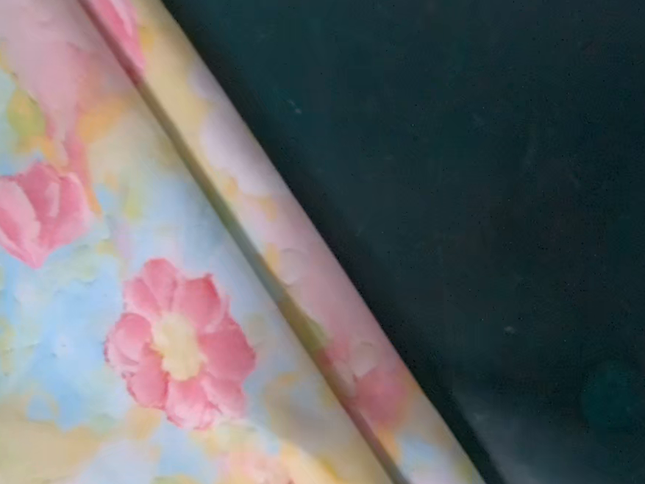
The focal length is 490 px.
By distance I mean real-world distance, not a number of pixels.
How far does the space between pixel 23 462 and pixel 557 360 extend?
15.9 cm

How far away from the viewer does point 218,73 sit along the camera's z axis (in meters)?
0.147

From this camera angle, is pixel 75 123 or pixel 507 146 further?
pixel 75 123

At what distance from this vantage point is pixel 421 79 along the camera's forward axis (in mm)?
127

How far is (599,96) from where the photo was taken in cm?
11.4

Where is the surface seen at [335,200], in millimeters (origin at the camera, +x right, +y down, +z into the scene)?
(4, -9, 134)

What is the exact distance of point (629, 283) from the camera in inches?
4.31

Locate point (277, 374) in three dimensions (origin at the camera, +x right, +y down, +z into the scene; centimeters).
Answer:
(-1.1, 3.2, 12.2)

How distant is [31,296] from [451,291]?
0.408ft

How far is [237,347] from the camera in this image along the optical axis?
125 millimetres

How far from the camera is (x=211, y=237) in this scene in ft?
0.425

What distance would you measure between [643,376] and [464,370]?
0.039 m

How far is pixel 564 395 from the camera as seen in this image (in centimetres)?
11.3

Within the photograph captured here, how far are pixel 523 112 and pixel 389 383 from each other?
0.067 m

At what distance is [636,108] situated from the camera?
0.364ft

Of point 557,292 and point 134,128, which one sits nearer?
point 557,292

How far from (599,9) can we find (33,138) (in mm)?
148

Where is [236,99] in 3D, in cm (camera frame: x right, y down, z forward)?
(-2.4, -3.6, 14.5)

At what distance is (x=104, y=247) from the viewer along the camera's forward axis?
0.140m

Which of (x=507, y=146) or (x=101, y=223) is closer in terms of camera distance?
(x=507, y=146)

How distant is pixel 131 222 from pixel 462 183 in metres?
0.087
